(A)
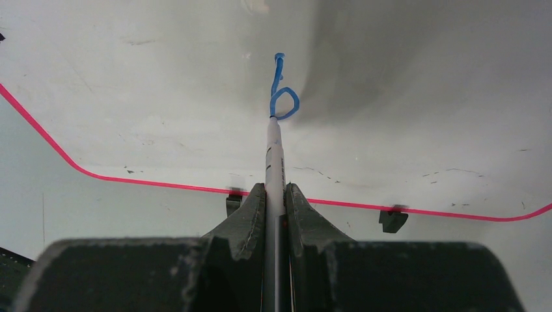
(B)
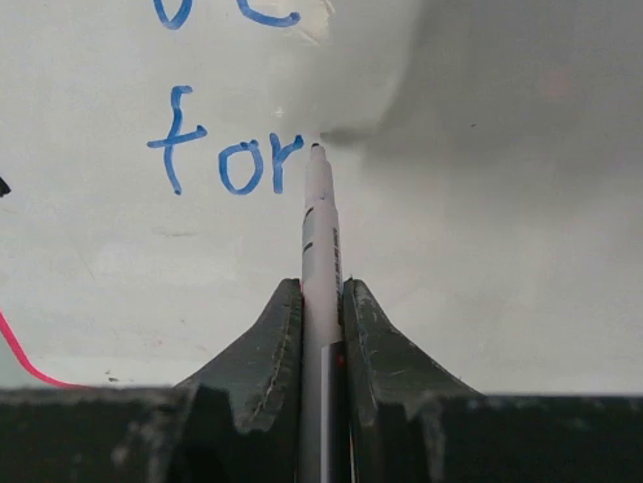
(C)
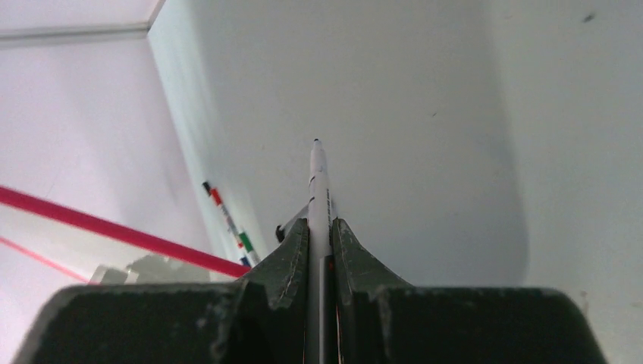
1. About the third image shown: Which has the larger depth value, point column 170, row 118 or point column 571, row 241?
The farther one is point column 170, row 118.
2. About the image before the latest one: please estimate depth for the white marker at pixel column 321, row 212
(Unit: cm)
Its depth is about 15.4 cm.
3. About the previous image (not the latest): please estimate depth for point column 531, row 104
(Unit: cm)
About 16.9 cm from the camera.
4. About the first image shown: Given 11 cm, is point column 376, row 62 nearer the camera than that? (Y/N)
N.
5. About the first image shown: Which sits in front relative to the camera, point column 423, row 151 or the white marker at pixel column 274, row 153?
That would be the white marker at pixel column 274, row 153.
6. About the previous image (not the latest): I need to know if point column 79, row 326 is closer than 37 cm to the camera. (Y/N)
Y.
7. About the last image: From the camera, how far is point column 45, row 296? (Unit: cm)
It's roughly 77.7 cm from the lens.
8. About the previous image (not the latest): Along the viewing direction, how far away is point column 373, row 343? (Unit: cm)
Point column 373, row 343 sits about 9.8 cm away.
